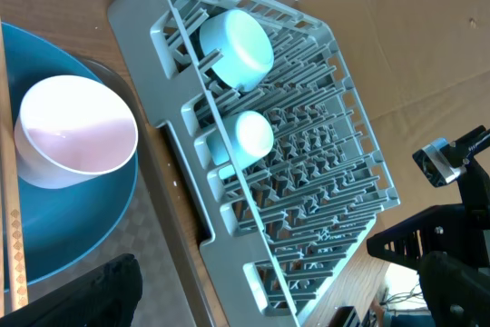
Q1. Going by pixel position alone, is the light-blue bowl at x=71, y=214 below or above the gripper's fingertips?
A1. Above.

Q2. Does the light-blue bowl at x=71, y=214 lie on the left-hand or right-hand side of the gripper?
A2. Left.

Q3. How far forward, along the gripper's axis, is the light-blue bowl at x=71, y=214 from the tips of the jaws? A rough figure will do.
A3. 14 centimetres.

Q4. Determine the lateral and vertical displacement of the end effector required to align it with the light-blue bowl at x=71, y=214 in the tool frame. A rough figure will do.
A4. Left: 18 centimetres / down: 8 centimetres.

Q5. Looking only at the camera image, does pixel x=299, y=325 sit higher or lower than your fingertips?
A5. Lower.

